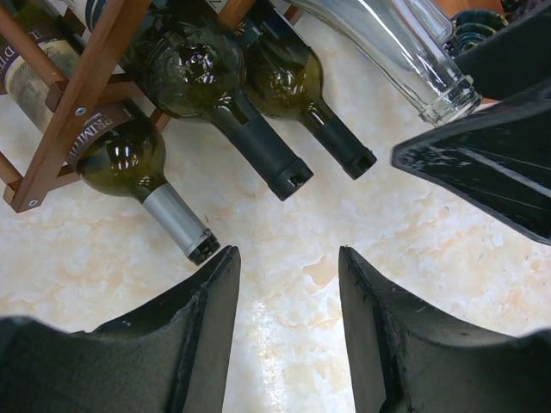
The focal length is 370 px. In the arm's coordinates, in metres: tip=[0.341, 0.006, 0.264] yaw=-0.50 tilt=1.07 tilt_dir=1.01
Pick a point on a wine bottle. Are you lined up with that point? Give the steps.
Wine bottle: pixel (115, 158)
Where the gripper would land if it went straight down: (261, 270)
Error right in the image ≈ -0.120 m
Error up in the image ≈ 0.082 m
Image right, in the arm's axes = (cos(yaw), sin(yaw)) = (cos(-0.50), sin(-0.50)) = (0.878, -0.479)
Image up, in the arm's axes = (-sin(yaw), cos(yaw)) = (0.479, 0.878)
Move = error right × image right + error up × image up = -0.120 × (0.878, -0.479) + 0.082 × (0.479, 0.878) = (-0.066, 0.129) m
New position = tip + move = (0.341, 0.006) + (-0.066, 0.129) = (0.275, 0.135) m
Distance to move = √((-0.066)² + 0.129²) = 0.145 m
Lined up (within 0.02 m)? 0.145 ≥ 0.02, so no
